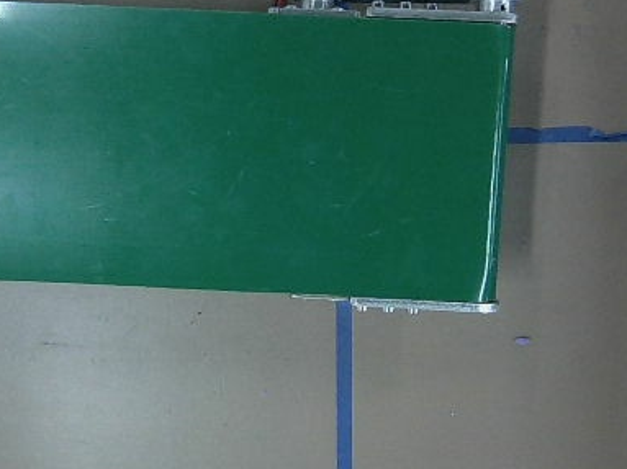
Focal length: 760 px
Operator: How far from the camera would you say the surface at <161, 125> is (inches)? Roughly is fine. Number only.
Robot: 16
Operator: How far from the camera would you say the surface at <302, 160> is (inches)? Roughly is fine. Number only.
Robot: 16
Operator: How far from the camera would you say the surface at <580, 294> is (inches)? Roughly is fine. Number only.
Robot: 19
Operator: How far from the camera would you say the surface at <349, 272> is (inches)? Roughly is fine. Number only.
Robot: 16
Operator: How far from the camera would you say the surface at <197, 30> is (inches)? Roughly is fine. Number only.
Robot: 15
Operator: How far from the camera would you say the surface at <205, 299> is (inches)? Roughly is fine. Number only.
Robot: 19
Operator: Camera distance of the surface at <493, 90> (inches)? Roughly is fine. Number only.
Robot: 16
Operator: Now find how far the surface at <197, 30> is from the surface at <580, 294>. (Unit: inches) Roughly is fine. Number only.
Robot: 11
